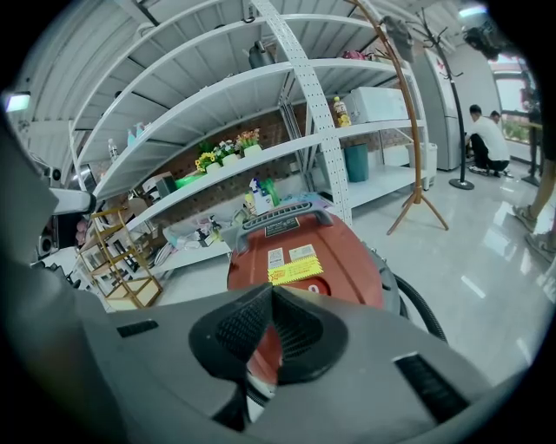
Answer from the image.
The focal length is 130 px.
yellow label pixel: (x=294, y=273)
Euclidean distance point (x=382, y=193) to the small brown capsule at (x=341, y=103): No small brown capsule in this image
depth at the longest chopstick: Longest chopstick not found
